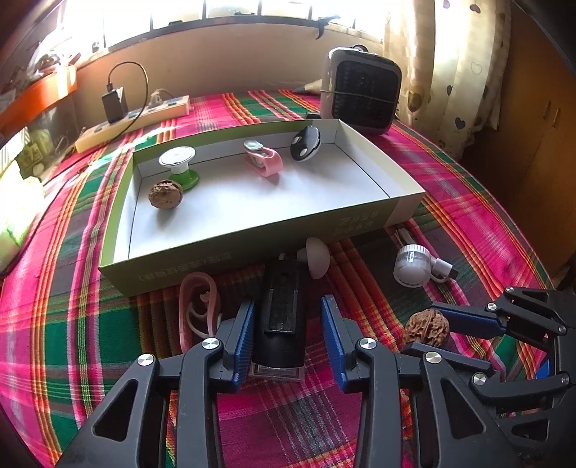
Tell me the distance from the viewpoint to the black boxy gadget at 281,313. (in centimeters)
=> 10.4 centimeters or so.
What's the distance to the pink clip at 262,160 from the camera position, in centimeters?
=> Maybe 19.0 centimeters.
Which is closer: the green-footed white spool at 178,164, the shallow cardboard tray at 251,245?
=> The shallow cardboard tray, by the look of it.
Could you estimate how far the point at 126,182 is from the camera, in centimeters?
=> Close to 15.3 centimeters.
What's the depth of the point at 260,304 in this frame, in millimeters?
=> Roughly 109 millimeters.
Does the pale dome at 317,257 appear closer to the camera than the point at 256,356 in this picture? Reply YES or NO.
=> NO.
